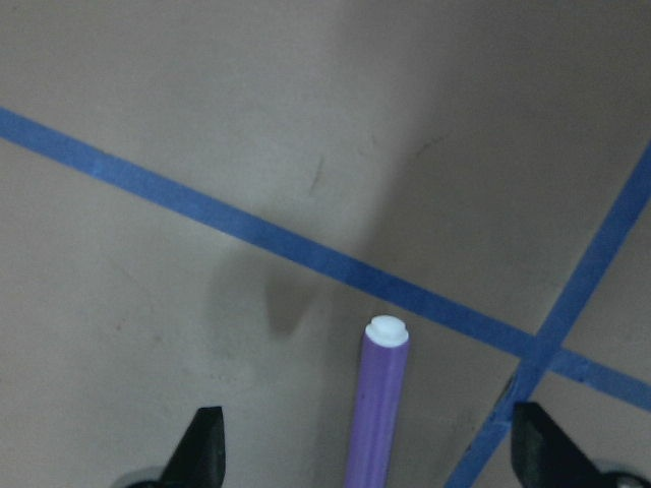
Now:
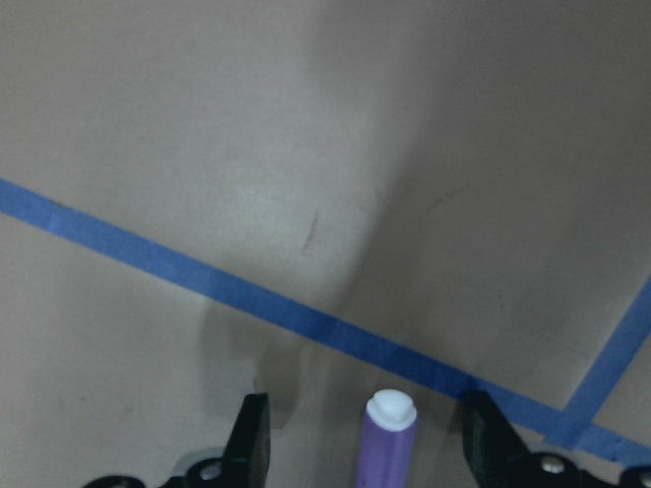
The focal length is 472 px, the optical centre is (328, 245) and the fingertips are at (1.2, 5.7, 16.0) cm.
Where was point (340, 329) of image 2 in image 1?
[341, 262]
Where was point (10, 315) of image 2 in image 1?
[57, 252]
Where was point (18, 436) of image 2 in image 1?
[61, 363]
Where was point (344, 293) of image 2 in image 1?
[345, 230]
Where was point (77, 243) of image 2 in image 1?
[116, 186]
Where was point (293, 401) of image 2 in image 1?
[302, 326]
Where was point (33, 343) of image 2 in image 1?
[76, 277]
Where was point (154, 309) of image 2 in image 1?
[182, 245]
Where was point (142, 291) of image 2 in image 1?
[173, 229]
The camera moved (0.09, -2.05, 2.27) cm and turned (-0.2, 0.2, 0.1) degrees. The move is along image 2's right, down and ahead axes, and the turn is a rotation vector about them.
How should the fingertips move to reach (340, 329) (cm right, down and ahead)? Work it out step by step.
In image 1: (341, 262)
Lens distortion: small
With the camera's turn undone = (341, 262) rotated by (0.2, -0.2, -0.1) degrees = (339, 260)
Parallax in y = 260 - 329 = -69 px
Pixels from centre = 260 - 245 = 15 px
Depth = (focal length * move down - pixels from centre * move ahead) / parallax = (472 * (-2.05) - 15 * 2.27) / (-69) = (-967.6 - 34.05) / (-69) = -1001.65 / (-69) = 14.5 cm
Right of the camera = (x - centre x) * depth / focal length = (340 - 328) * 14.5 / 472 = 0.4 cm
Down from the camera = (y - centre y) * depth / focal length = (329 - 245) * 14.5 / 472 = 2.6 cm
Offset = (right, down, depth) - fingertips = (0.4, 2.6, 14.5) - (1.2, 5.7, 16.0) = (-0.8, -3.1, -1.5) cm
Between the fingers? no
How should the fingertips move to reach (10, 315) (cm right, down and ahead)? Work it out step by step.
In image 1: (57, 252)
Lens distortion: small
With the camera's turn undone = (57, 252) rotated by (0.2, -0.2, -0.1) degrees = (55, 251)
Parallax in y = 251 - 315 = -64 px
Pixels from centre = 251 - 245 = 6 px
Depth = (focal length * move down - pixels from centre * move ahead) / parallax = (472 * (-2.05) - 6 * 2.27) / (-64) = (-967.6 - 13.62) / (-64) = -981.22 / (-64) = 15.3 cm
Right of the camera = (x - centre x) * depth / focal length = (10 - 328) * 15.3 / 472 = -10.3 cm
Down from the camera = (y - centre y) * depth / focal length = (315 - 245) * 15.3 / 472 = 2.3 cm
Offset = (right, down, depth) - fingertips = (-10.3, 2.3, 15.3) - (1.2, 5.7, 16.0) = (-11.5, -3.4, -0.7) cm
Between the fingers? no
